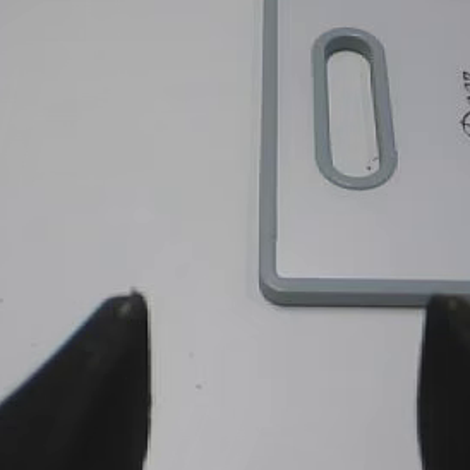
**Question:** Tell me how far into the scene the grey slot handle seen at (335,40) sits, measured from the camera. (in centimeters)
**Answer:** 47.3

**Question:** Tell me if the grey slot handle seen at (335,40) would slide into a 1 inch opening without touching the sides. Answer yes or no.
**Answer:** no

